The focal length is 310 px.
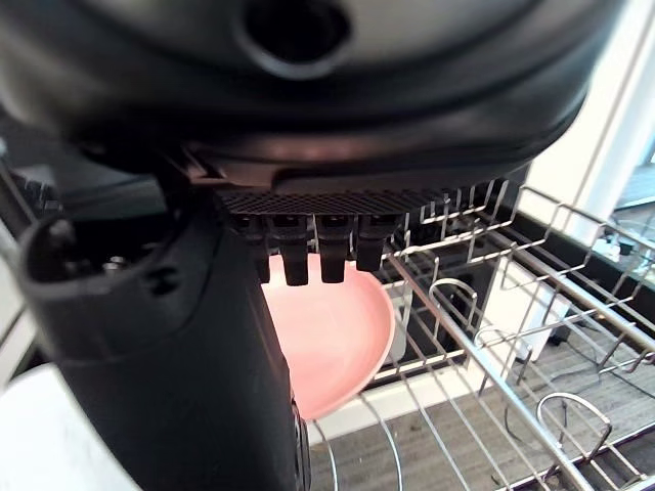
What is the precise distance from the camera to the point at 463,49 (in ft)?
0.15

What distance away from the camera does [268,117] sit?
0.170 ft

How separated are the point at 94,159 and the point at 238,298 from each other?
0.04 meters

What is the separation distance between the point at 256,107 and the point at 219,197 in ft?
0.07

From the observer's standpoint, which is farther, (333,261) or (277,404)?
(333,261)

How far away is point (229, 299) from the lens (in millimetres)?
64

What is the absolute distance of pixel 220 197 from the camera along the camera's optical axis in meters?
0.07

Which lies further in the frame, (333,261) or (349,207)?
(333,261)

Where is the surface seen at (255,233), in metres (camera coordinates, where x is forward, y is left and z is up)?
(0.106, 0.024, 0.008)

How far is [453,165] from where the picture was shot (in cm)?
6.3

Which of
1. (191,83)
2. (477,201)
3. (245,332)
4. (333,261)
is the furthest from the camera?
(477,201)

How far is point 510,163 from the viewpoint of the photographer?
0.210 feet

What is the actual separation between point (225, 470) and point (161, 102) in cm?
7.3

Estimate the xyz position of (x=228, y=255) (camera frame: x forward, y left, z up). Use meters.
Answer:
(0.065, 0.020, 0.000)

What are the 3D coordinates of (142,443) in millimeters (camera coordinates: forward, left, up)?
(58, 34, -35)

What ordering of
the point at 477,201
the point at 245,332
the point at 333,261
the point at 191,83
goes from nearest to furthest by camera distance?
the point at 191,83
the point at 245,332
the point at 333,261
the point at 477,201

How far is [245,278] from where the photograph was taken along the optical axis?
69mm

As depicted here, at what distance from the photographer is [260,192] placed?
0.245ft

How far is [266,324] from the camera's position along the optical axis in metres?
0.08

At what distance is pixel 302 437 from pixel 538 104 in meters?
0.12

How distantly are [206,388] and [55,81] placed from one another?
0.186 ft

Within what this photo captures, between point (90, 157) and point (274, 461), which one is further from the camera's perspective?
point (274, 461)

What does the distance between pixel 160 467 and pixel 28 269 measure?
4.4 cm
